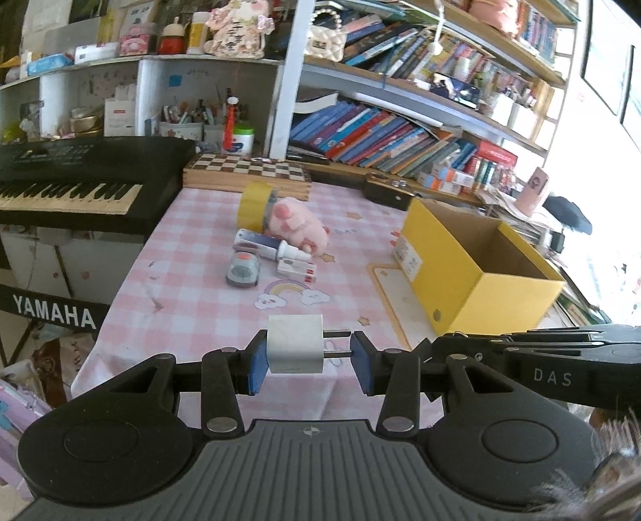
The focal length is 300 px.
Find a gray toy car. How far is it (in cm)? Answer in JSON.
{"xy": [242, 273], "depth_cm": 37.8}
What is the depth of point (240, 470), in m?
0.05
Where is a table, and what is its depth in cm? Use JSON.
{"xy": [192, 288], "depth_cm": 37.0}
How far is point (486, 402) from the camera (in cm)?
6.1
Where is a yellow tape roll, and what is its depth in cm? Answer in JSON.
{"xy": [252, 204], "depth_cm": 45.5}
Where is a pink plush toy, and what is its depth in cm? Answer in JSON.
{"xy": [296, 227], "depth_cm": 45.2}
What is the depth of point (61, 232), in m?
0.81
